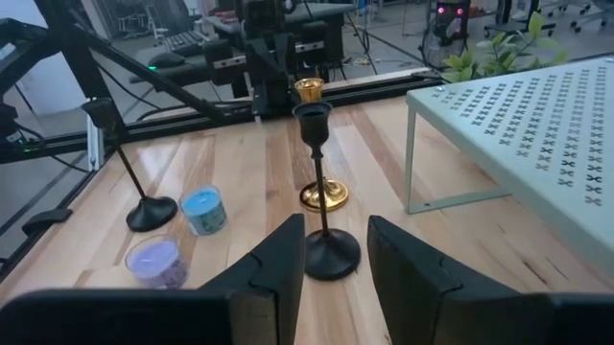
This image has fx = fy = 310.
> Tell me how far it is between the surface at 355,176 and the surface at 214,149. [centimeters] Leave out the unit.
28.2
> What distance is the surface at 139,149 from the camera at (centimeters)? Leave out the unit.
63.5
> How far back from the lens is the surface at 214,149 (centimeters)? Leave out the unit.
58.8
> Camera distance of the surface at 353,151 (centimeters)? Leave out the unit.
51.7
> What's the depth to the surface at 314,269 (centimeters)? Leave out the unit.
31.4
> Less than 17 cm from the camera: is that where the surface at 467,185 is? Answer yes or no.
no
